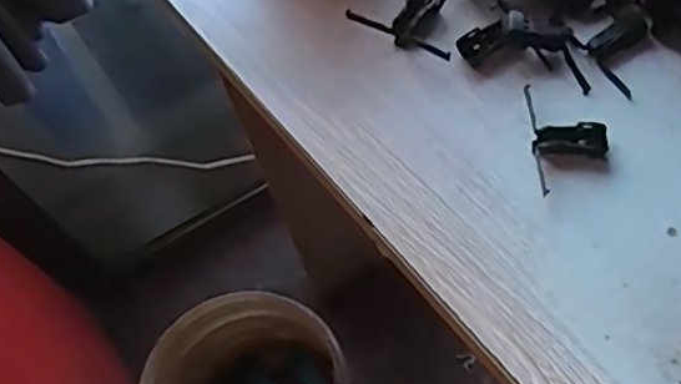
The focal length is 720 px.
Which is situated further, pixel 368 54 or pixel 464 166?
pixel 368 54

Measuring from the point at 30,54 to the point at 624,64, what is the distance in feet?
1.70

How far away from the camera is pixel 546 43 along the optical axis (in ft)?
1.63

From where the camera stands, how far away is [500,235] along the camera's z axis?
1.449 feet

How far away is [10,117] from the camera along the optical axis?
1.12m

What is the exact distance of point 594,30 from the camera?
1.643 ft

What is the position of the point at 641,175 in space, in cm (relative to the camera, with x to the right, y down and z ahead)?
(19.6, -1.1, 44.4)

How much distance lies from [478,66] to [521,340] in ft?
0.67

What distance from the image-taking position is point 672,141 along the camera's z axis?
1.486 feet

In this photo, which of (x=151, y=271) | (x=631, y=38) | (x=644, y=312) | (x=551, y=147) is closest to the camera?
(x=644, y=312)

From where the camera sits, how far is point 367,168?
47.5 cm

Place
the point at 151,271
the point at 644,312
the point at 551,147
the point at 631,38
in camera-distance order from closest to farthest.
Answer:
the point at 644,312
the point at 551,147
the point at 631,38
the point at 151,271

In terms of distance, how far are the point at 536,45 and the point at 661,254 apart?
173 millimetres

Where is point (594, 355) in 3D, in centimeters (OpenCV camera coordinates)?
(14.7, 9.4, 39.2)

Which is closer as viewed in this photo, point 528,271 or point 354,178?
point 528,271

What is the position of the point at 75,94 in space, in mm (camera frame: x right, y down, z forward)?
(-378, -139, 1136)

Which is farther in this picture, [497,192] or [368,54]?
[368,54]

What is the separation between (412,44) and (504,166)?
120 millimetres

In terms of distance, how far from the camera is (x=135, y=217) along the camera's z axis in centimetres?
125.0

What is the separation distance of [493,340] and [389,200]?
11.4 cm

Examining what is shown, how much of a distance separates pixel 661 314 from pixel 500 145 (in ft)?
0.50

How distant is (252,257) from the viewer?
1.32m

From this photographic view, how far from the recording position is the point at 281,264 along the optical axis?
132.9 centimetres
